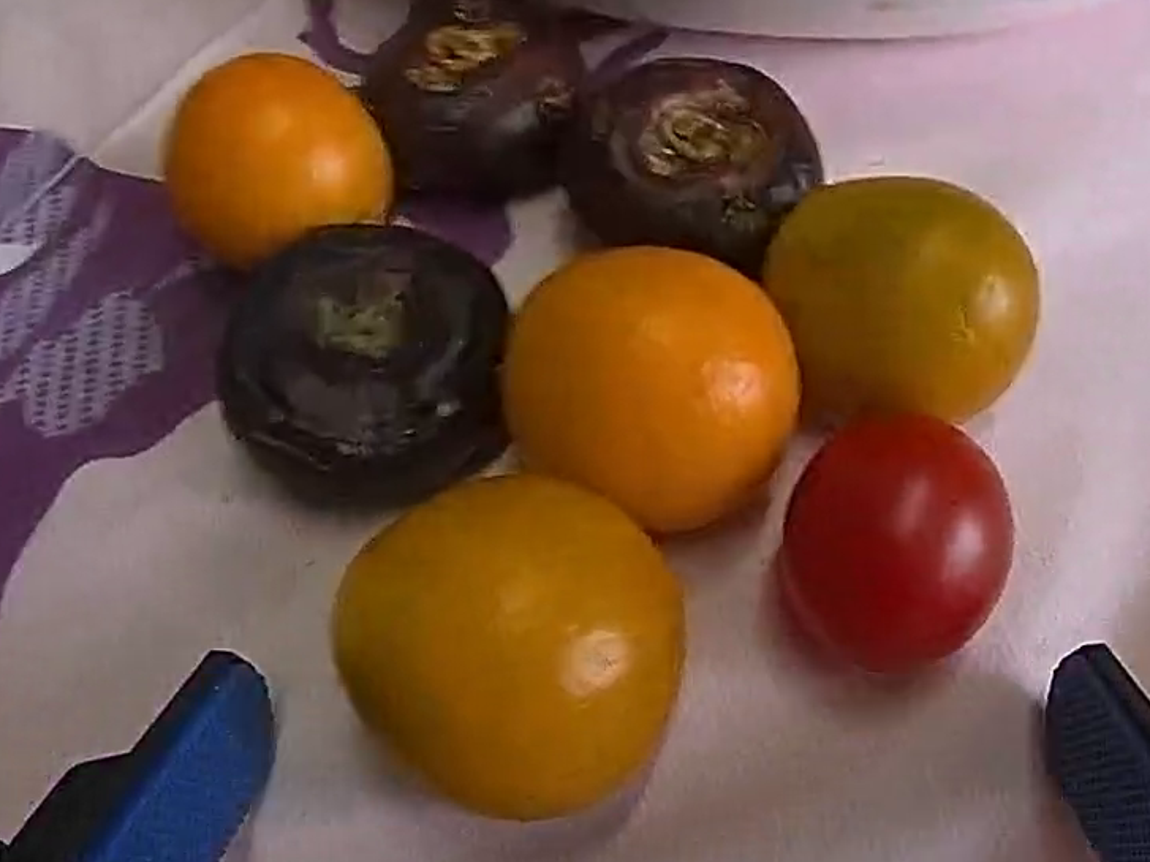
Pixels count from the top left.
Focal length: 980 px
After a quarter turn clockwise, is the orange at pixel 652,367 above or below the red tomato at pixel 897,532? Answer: Above
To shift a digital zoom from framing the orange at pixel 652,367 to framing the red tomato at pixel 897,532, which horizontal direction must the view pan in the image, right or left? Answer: Right
